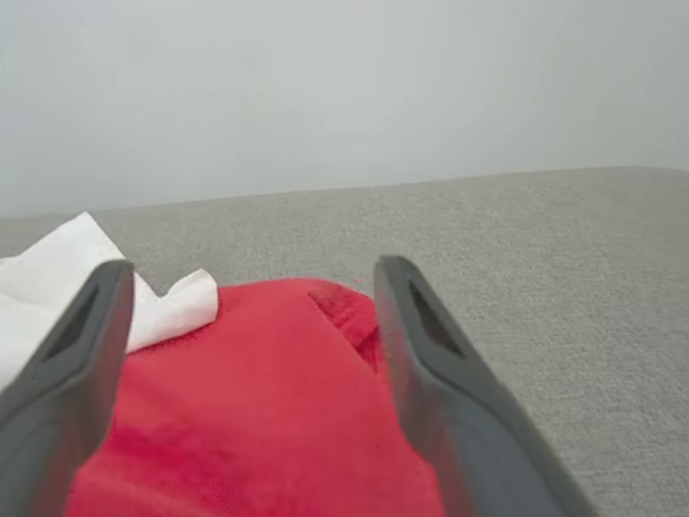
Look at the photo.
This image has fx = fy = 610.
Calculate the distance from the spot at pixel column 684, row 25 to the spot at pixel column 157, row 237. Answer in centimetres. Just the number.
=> 54.1
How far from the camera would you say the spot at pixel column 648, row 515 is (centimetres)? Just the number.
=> 22.0
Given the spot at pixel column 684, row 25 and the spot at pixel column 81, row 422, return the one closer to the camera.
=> spot at pixel column 81, row 422
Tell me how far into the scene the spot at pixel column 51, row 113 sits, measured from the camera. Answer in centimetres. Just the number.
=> 59.4
